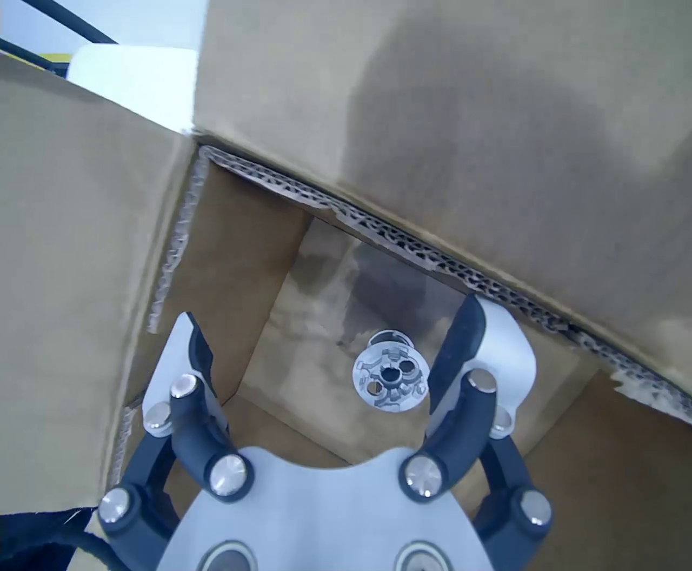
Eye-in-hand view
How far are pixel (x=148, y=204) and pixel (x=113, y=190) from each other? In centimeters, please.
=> 1.2 cm
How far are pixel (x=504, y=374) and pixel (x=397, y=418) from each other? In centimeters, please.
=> 20.8 cm
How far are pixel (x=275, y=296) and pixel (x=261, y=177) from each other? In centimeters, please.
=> 17.1 cm
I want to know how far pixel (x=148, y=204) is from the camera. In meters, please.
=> 0.099 m
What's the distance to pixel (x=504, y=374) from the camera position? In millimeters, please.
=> 80 mm
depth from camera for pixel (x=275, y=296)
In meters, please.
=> 0.256 m
